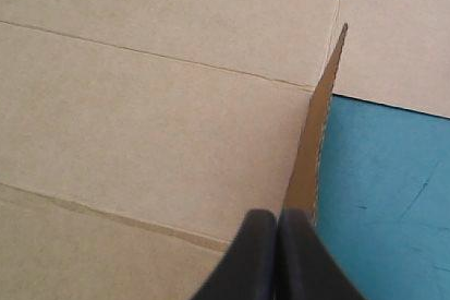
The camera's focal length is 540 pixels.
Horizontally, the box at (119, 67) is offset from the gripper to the left.
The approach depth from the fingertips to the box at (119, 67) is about 23.1 cm.
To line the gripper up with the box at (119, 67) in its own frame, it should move 9.9 cm left and 2.6 cm down.
